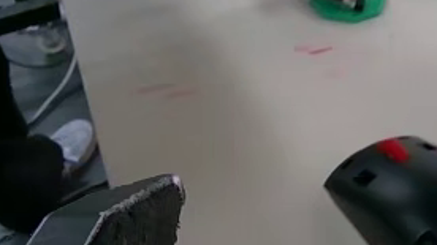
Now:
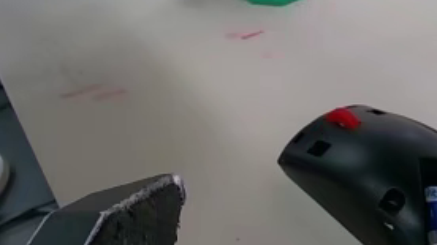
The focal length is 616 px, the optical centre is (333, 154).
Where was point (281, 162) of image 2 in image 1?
[327, 186]
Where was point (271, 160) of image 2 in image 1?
[318, 183]
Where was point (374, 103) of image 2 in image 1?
[427, 137]
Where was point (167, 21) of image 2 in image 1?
[241, 28]
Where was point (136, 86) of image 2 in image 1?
[203, 91]
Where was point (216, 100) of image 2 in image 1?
[276, 113]
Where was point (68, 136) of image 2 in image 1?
[133, 134]
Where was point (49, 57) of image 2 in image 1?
[127, 54]
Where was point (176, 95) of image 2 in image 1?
[239, 104]
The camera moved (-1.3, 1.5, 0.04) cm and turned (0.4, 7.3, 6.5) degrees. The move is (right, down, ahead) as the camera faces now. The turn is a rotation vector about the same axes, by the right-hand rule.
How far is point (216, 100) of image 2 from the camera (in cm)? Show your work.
Match in image 1: (276, 113)
Lens distortion: small
With the camera's turn undone = (276, 113) rotated by (-0.4, -7.3, -6.5) degrees = (192, 128)
Shift in y = 128 - 100 = 28 px
Pixels from centre = 128 - 154 = -26 px
Depth = (focal length · move down - pixels from centre · move ahead) / shift = (616 · 1.5 - (-26) · 0.04) / 28 = (924 - (-1.04)) / 28 = 925.04 / 28 = 33.0 cm
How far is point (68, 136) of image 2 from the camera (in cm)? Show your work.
Match in image 1: (133, 134)
Lens distortion: small
With the camera's turn undone = (133, 134) rotated by (-0.4, -7.3, -6.5) degrees = (41, 166)
Shift in y = 166 - 136 = 30 px
Pixels from centre = 166 - 154 = 12 px
Depth = (focal length · move down - pixels from centre · move ahead) / shift = (616 · 1.5 - 12 · 0.04) / 30 = (924 - 0.48) / 30 = 923.52 / 30 = 30.8 cm
